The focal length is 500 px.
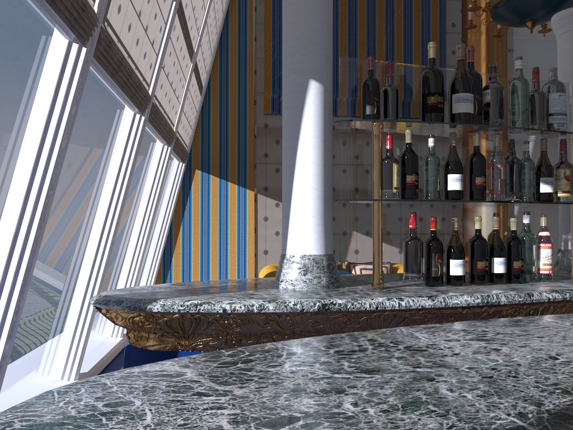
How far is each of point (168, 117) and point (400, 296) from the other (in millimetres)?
4029

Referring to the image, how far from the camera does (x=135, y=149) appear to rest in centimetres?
391

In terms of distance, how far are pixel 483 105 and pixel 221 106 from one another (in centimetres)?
560

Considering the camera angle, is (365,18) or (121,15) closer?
(121,15)

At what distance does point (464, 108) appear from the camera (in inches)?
67.9

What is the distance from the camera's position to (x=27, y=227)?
237 cm

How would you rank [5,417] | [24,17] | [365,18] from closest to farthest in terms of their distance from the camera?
[5,417], [365,18], [24,17]

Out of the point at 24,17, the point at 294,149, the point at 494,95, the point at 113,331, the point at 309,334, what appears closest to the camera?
the point at 309,334

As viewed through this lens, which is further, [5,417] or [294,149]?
[294,149]

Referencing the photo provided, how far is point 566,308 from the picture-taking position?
1.66 m

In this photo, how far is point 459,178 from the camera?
172cm

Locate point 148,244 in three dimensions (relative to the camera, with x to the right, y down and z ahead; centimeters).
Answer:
(-746, 124, 2491)

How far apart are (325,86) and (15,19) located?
25258 mm

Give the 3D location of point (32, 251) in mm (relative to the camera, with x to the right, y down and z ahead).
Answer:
(-1280, 151, 2397)

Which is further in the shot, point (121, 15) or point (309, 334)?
point (121, 15)

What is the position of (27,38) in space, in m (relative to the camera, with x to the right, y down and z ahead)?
(-12.05, -8.09, 22.15)

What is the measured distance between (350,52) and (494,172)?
18.9 feet

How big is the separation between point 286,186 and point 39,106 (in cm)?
423

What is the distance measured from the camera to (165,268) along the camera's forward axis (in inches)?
270

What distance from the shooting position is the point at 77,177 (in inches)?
896

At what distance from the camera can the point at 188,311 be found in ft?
4.59

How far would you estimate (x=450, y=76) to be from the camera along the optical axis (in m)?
1.90

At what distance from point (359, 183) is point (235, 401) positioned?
1274 mm
